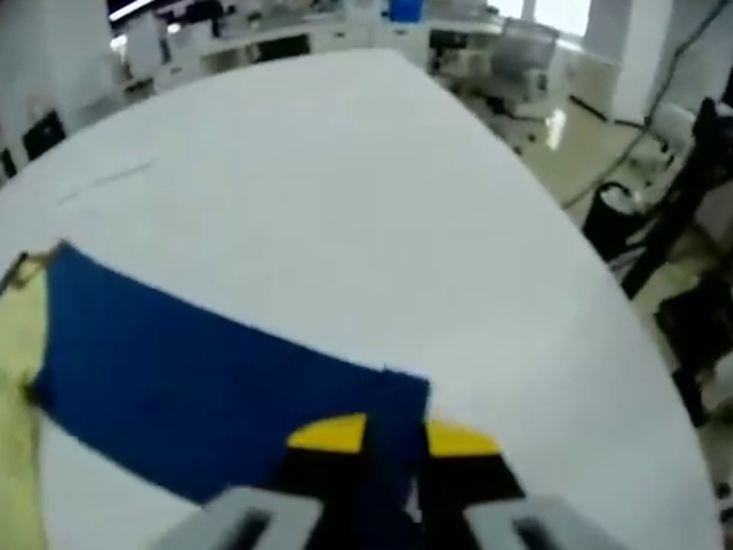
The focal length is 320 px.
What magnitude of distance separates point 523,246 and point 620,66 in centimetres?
353.9

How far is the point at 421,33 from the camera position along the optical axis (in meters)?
1.74

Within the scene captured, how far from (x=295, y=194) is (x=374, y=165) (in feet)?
0.27

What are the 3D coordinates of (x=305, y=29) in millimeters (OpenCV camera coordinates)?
(-445, -1639, 1678)

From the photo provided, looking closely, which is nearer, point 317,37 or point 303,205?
point 303,205

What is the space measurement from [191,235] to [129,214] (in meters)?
0.12

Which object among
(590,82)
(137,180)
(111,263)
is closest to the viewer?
(111,263)

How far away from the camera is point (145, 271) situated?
0.22 meters

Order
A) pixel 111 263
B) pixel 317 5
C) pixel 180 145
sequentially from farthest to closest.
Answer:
1. pixel 317 5
2. pixel 180 145
3. pixel 111 263

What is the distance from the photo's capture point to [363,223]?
0.24 meters

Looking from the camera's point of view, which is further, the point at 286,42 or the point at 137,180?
the point at 286,42

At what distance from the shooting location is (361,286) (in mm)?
198

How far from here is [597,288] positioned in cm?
18.1

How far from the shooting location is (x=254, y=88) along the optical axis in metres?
0.56

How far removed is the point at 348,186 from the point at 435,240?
98mm

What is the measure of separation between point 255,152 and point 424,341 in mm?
291

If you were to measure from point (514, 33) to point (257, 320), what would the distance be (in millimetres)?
2537

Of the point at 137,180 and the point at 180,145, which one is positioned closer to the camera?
the point at 137,180

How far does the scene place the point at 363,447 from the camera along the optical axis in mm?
94

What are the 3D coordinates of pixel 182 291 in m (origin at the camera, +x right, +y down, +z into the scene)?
(-0.133, 0.012, 0.205)

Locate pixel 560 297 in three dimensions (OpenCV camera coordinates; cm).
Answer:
(12.4, 1.5, 18.0)

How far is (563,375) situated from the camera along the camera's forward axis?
0.476ft

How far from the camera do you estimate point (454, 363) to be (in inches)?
6.25
